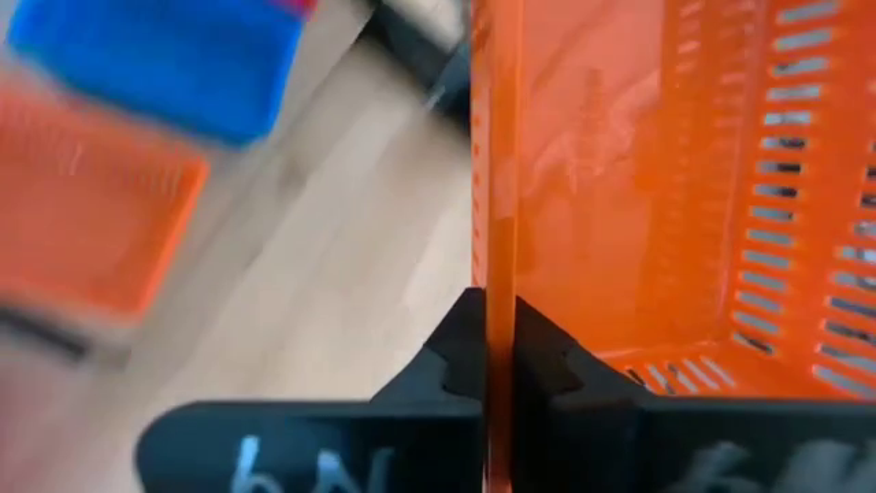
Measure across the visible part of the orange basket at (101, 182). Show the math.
Physical span ≈ 14.7 cm
Edges: (41, 309), (108, 115)
Span in pixels = √((108 − 41)² + (309 − 115)²) = 205 px
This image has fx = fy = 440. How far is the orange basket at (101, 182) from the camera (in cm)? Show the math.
Depth = focal length × physical span / span in pixels = 440 × 14.7 / 205 = 31.6 cm
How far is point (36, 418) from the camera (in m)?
0.294
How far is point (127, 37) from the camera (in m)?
0.345
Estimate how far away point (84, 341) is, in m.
0.302
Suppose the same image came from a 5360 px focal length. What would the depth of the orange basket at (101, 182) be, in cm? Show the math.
Depth = focal length × physical span / span in pixels = 5360 × 14.7 / 205 = 384.4 cm
